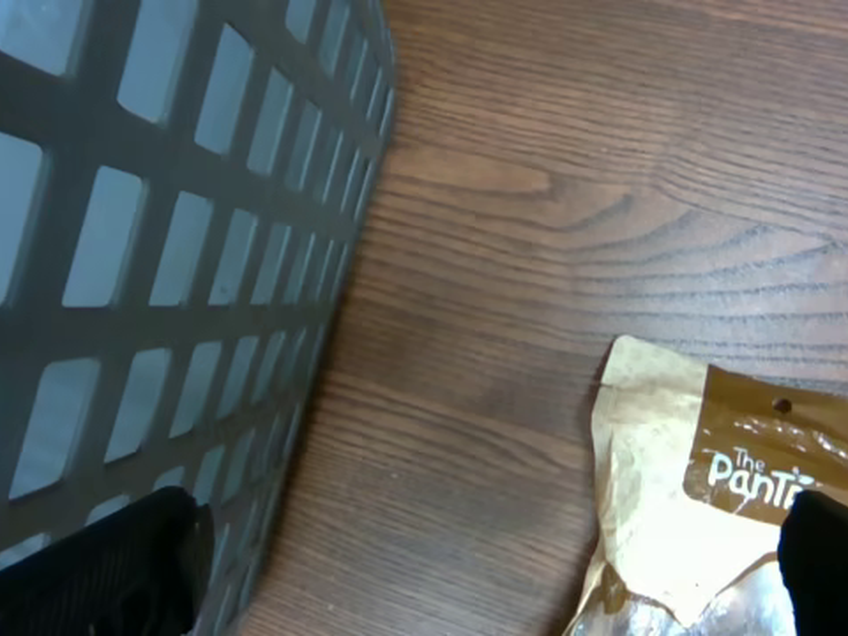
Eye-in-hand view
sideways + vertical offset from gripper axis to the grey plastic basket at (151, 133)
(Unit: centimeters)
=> Left: 6.5 centimeters, then up: 5.5 centimeters
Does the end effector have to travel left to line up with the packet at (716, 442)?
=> No
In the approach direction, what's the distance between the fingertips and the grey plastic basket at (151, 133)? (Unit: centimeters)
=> About 4.9 centimeters
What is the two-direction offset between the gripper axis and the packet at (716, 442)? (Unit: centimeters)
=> Right: 10.1 centimeters, then down: 8.0 centimeters
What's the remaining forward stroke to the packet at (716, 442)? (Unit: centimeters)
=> About 12.3 centimeters
